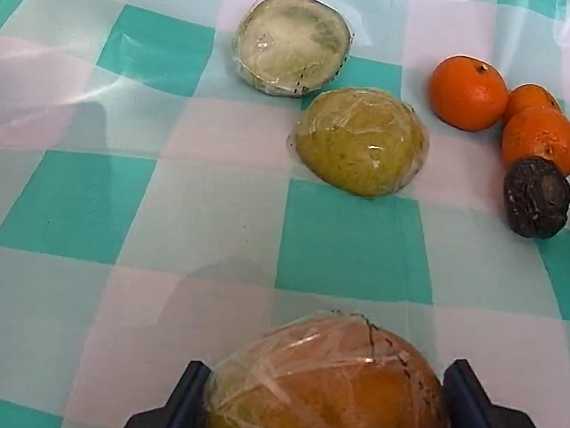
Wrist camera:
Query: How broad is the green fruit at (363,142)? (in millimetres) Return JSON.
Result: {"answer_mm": 56}
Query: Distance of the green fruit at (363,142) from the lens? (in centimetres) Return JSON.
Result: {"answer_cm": 18.4}
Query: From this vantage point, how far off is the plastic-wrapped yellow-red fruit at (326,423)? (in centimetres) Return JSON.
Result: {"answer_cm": 8.8}
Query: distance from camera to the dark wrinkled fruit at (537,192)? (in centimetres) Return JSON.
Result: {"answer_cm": 18.4}
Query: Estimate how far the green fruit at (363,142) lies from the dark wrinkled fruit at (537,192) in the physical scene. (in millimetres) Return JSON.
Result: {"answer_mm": 79}
